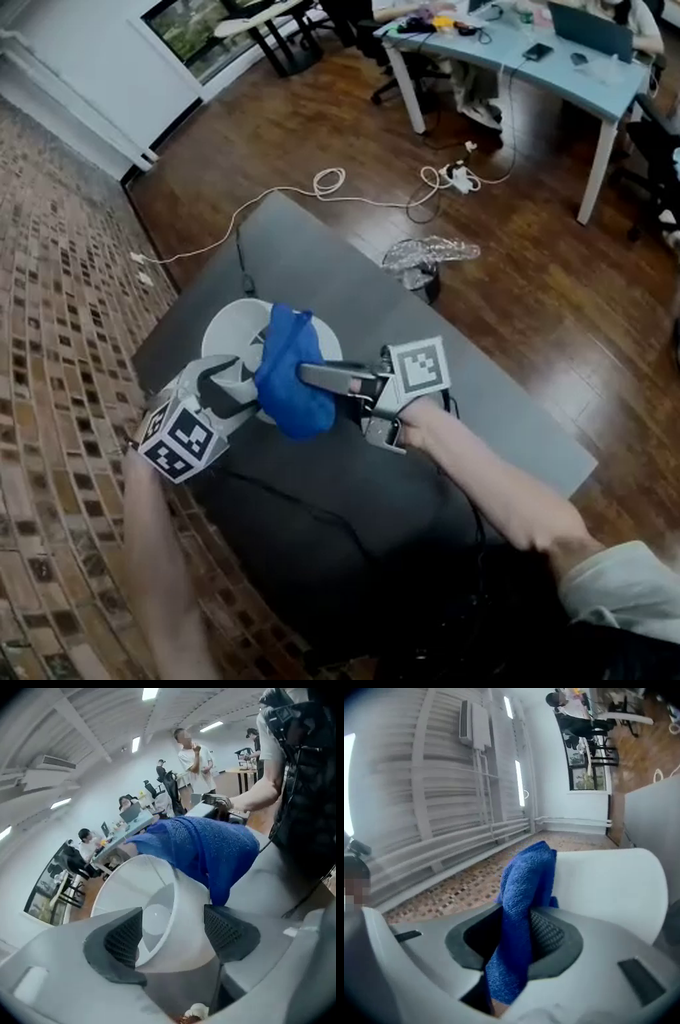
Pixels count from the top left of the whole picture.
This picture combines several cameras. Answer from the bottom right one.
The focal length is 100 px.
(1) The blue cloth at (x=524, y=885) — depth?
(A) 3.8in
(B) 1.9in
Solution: A
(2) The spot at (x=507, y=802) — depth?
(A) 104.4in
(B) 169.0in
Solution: A
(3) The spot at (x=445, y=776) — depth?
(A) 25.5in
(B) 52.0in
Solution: B
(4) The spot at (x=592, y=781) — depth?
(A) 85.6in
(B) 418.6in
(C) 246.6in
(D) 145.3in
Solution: A
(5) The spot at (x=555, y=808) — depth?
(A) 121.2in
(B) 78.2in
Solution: A
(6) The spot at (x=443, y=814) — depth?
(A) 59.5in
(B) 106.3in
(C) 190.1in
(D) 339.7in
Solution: A
